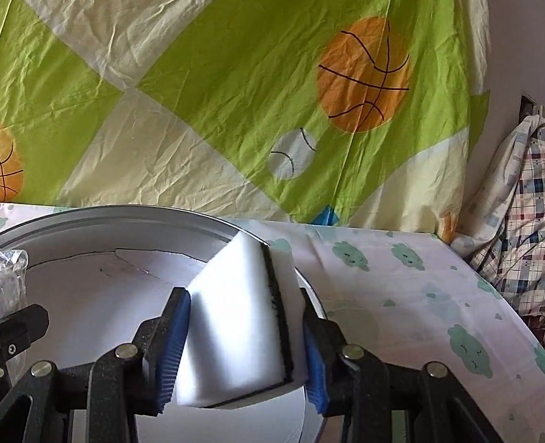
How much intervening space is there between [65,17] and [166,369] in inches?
15.26

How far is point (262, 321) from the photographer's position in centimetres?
9.0

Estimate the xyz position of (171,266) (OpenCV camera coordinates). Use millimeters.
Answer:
(-95, 43, 263)

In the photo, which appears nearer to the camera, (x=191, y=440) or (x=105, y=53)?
(x=191, y=440)

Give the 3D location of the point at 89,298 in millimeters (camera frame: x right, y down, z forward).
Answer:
(-155, 67, 209)

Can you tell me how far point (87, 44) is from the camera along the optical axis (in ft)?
0.812

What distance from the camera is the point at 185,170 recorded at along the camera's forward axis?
373 mm

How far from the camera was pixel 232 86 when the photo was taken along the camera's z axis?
1.083 feet

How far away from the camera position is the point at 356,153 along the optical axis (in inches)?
15.06

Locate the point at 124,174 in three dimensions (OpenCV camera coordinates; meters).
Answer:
(-0.199, -0.065, 0.359)

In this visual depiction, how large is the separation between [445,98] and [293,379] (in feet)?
1.357

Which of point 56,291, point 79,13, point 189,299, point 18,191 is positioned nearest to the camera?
point 189,299

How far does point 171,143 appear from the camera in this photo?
0.352 m

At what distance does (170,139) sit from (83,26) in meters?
0.193

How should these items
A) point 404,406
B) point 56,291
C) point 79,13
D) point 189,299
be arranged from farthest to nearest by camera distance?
point 79,13 > point 56,291 > point 189,299 > point 404,406

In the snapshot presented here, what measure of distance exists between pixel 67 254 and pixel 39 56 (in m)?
0.256

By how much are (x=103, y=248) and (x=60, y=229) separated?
50 millimetres

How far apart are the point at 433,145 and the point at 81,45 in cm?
48.3

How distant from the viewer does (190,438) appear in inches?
4.92

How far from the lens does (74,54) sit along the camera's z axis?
0.812 ft

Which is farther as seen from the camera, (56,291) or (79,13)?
(79,13)

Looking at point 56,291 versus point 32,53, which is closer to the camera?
point 56,291

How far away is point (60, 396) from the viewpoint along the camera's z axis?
0.054 m
